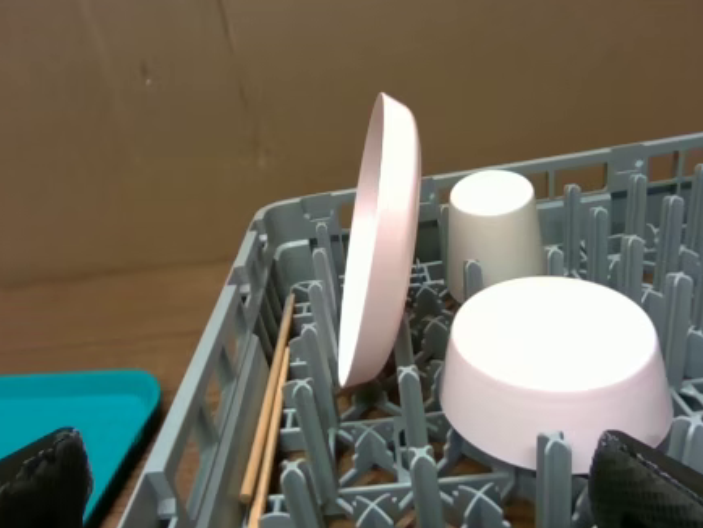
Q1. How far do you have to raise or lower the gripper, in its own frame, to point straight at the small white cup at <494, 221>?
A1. down: 4.8 centimeters

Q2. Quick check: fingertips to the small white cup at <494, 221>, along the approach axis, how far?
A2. 25.9 centimeters

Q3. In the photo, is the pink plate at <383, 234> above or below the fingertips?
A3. above

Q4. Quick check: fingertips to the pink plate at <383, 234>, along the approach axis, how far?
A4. 16.4 centimeters

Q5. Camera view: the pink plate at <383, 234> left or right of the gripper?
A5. right

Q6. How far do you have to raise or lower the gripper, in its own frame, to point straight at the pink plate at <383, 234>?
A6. down: 2.0 centimeters

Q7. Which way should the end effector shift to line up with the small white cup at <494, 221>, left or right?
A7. right

